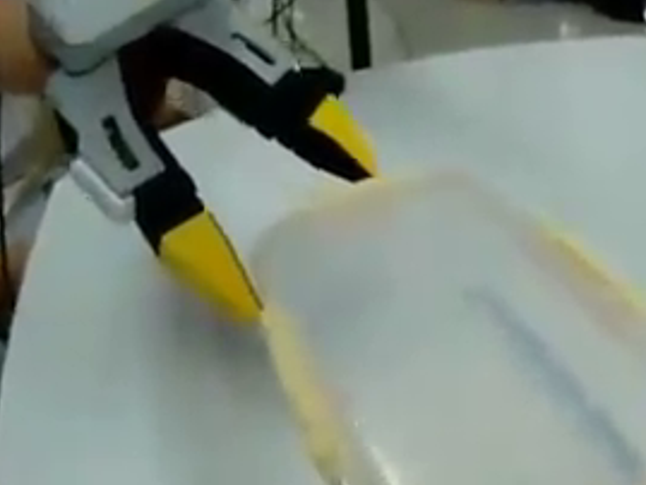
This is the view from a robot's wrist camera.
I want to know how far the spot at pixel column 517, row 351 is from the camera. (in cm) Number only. 19.7
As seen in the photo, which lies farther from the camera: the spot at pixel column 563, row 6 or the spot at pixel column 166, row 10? spot at pixel column 563, row 6
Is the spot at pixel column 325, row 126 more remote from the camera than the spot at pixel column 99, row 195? yes
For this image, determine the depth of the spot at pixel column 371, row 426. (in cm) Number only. 18.6
